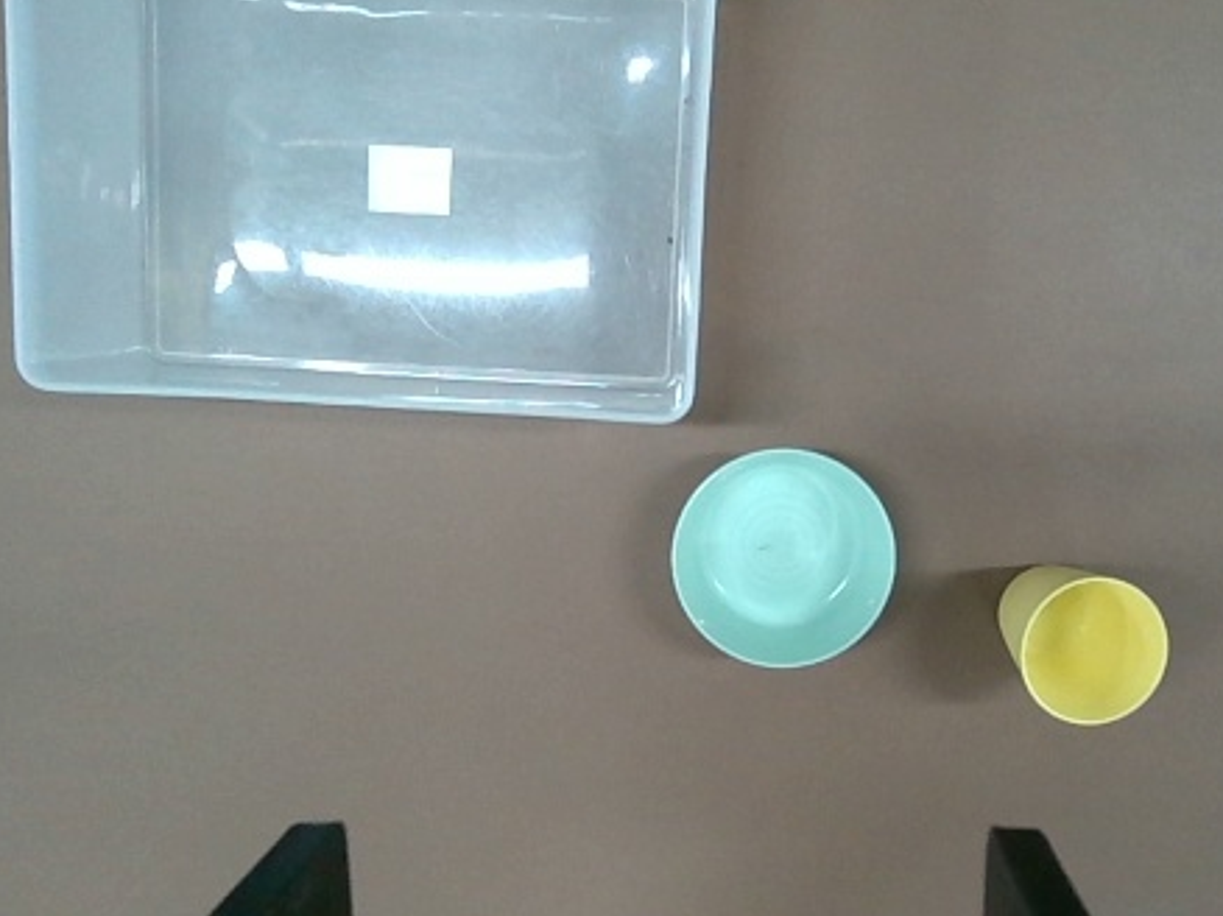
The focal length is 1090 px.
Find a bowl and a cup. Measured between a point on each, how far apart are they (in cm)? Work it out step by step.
Bowl: pixel (783, 557), depth ≈ 62.8 cm
Cup: pixel (1090, 646), depth ≈ 60.1 cm
Difference across the image ≈ 17.6 cm
Depth difference = 62.8 − 60.1 = 2.7 cm
Straight-line distance = √(difference across the image² + depth difference²) = √(17.6² + 2.7²) = 17.8 cm
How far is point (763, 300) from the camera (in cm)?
60.8
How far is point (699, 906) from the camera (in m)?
0.657
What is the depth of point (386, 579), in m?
0.626
